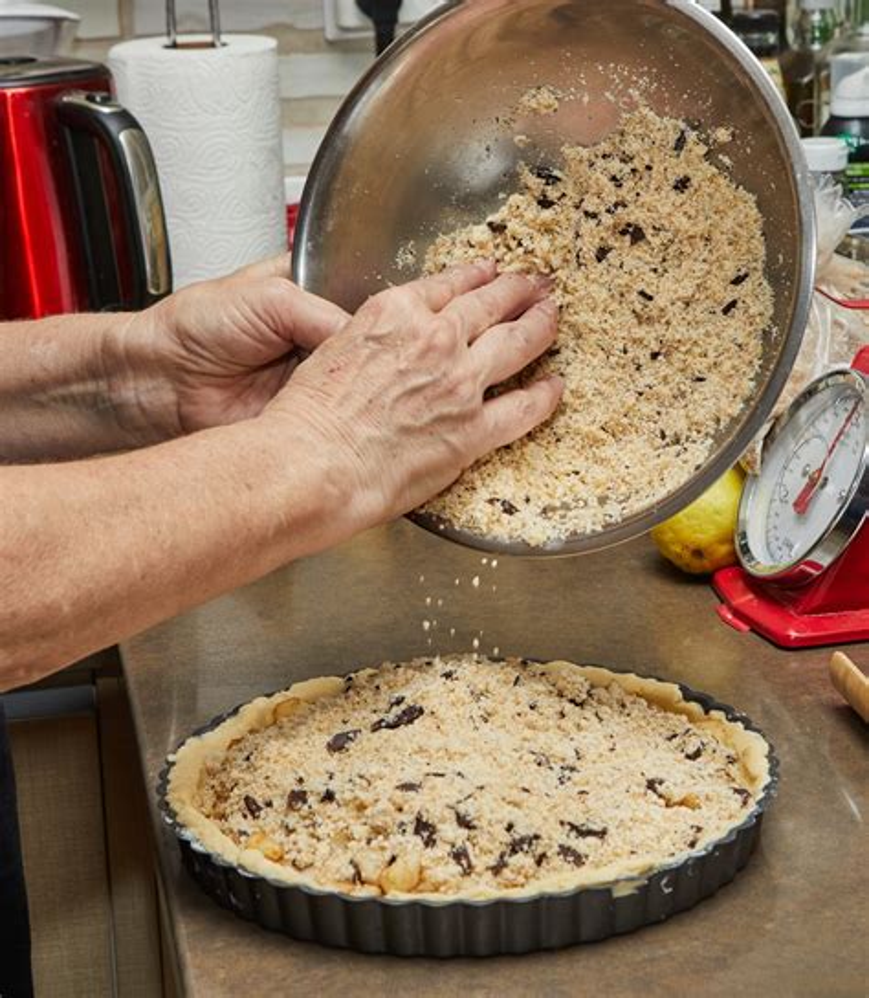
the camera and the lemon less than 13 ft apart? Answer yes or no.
Yes

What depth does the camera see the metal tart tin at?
4 ft

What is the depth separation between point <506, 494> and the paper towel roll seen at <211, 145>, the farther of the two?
2 ft

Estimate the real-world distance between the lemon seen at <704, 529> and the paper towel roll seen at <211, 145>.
2 ft

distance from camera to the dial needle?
5 ft

